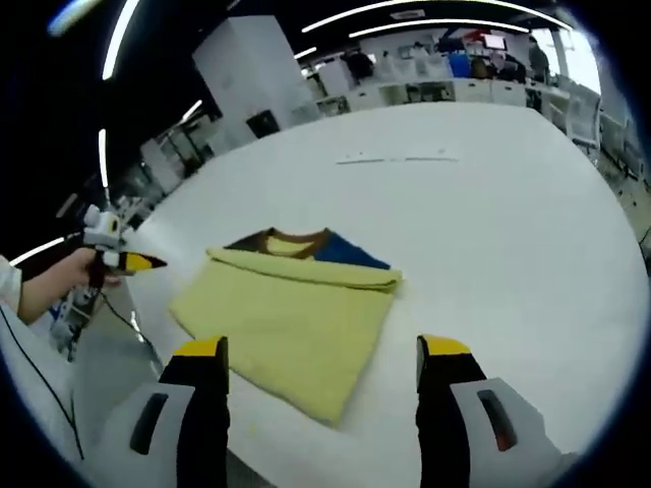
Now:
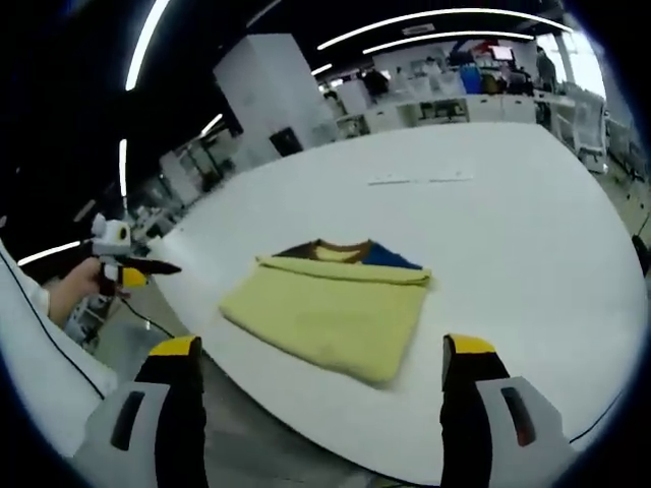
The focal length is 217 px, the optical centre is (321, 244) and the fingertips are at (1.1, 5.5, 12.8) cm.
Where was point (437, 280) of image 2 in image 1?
[407, 283]
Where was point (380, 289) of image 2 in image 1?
[337, 293]
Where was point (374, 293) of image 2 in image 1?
[330, 298]
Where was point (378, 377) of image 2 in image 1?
[324, 409]
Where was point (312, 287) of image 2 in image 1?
[262, 287]
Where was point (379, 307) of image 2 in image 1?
[331, 318]
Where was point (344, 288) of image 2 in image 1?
[295, 290]
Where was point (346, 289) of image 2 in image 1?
[298, 291]
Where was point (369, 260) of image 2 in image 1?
[323, 256]
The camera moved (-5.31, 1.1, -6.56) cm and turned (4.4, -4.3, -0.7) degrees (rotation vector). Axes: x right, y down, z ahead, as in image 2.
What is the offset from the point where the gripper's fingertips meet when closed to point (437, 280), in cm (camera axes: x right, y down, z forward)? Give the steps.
In image 1: (407, 283)
Lens distortion: large, but it mostly cancels out here
Corrected for the turn = (407, 283) rotated by (-4.4, 4.3, 0.7) degrees = (428, 303)
Disparity in y = 303 - 280 = 23 px
Pixels from centre = 303 - 244 = 59 px
Depth = (focal length * move down - pixels from centre * move ahead) / disparity = (217 * 1.1 - 59 * (-6.56)) / 23 = (238.7 - (-387.04)) / 23 = 625.74 / 23 = 27.2 cm
Right of the camera ≈ 16.4 cm
Down from the camera ≈ 5.0 cm
From the fingertips = (right, down, depth) - fingertips = (16.4, 5.0, 27.2) - (1.1, 5.5, 12.8) = (15.3, -0.5, 14.4) cm
Between the fingers? no
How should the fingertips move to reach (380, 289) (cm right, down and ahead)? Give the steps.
In image 1: (337, 293)
Lens distortion: too large to triangulate
Depth by eye ≈ 30.3 cm
Right of the camera ≈ 8.6 cm
Down from the camera ≈ 6.5 cm
From the fingertips = (right, down, depth) - fingertips = (8.6, 6.5, 30.3) - (1.1, 5.5, 12.8) = (7.5, 1.0, 17.5) cm
Between the fingers? no
